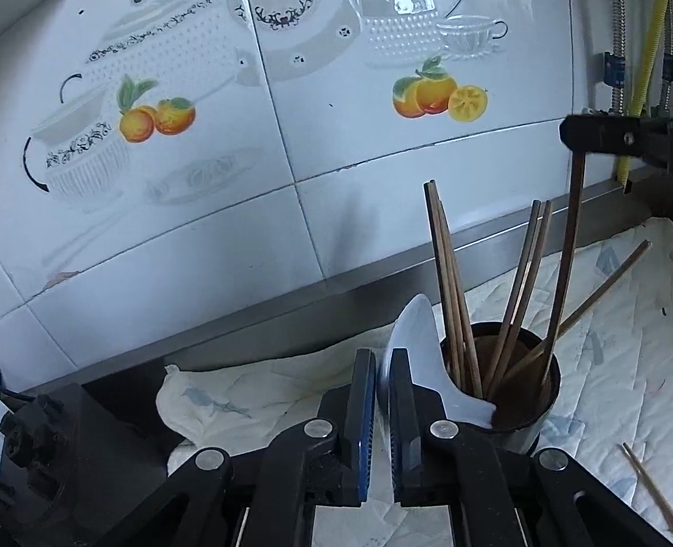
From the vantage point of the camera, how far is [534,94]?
29.4 centimetres

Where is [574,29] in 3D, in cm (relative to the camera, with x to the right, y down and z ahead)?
(24.8, -26.9, 25.2)

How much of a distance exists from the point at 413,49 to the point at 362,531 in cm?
41.5

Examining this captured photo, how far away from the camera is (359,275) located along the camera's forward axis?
353 millimetres

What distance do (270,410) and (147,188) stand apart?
25.8 cm

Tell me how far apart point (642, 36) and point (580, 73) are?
164 millimetres

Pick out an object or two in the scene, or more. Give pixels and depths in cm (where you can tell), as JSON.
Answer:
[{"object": "white quilted cloth", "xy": [671, 361], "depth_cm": 26.3}, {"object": "dark chopstick", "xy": [567, 269]}, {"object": "dark round cup", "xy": [521, 413], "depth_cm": 22.8}, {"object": "white ceramic spoon", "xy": [417, 344], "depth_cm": 15.6}, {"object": "tiled wall", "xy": [325, 96], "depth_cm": 25.8}]

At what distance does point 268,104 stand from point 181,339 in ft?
0.79

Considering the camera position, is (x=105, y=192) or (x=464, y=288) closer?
(x=105, y=192)

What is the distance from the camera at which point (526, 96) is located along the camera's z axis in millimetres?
293

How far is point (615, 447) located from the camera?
231 mm

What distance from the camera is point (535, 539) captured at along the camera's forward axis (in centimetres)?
4.6

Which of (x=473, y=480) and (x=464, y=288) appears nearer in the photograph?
(x=473, y=480)

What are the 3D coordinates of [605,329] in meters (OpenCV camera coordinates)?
(0.320, 0.071, 0.333)

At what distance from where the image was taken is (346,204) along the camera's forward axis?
1.043 feet

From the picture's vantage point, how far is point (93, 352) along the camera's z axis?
329mm

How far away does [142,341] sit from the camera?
339mm

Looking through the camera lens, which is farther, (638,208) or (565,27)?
(638,208)
